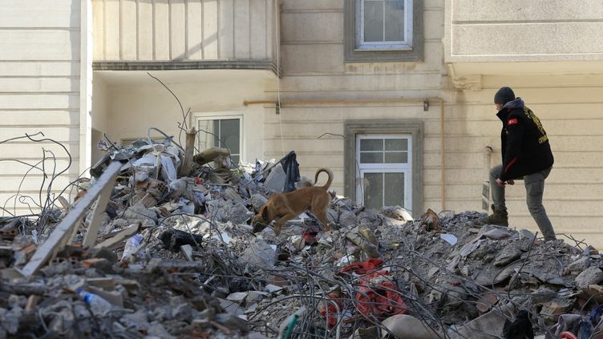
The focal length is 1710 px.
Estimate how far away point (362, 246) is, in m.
18.78
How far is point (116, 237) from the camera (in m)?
13.06
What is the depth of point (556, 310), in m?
16.00
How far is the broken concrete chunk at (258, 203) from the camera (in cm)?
2421.0
